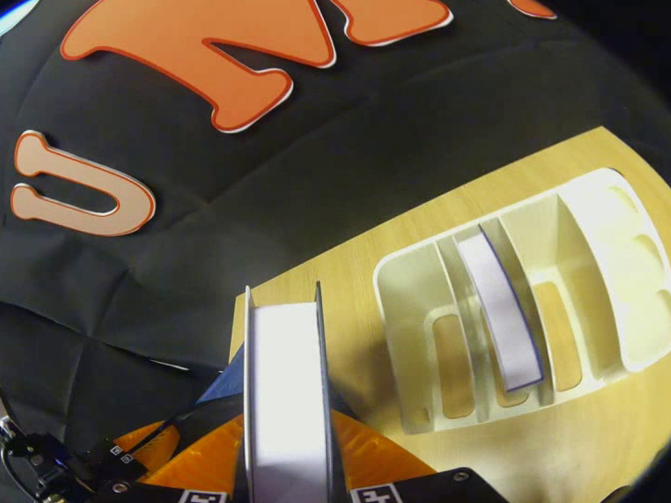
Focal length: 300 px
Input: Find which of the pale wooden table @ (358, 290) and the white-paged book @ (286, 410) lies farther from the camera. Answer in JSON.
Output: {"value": "pale wooden table"}
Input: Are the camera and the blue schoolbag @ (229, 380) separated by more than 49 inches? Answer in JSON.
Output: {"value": false}
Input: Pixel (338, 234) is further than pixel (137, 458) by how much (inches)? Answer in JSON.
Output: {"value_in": 17.6}
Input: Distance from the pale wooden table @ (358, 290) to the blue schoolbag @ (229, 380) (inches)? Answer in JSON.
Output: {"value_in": 13.2}
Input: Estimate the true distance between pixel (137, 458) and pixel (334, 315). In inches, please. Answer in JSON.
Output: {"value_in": 18.4}
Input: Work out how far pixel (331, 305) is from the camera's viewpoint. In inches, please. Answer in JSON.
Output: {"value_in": 24.1}
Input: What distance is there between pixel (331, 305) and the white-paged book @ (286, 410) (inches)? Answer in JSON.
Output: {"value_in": 20.0}
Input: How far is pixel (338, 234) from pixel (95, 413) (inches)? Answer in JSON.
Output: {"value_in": 35.9}
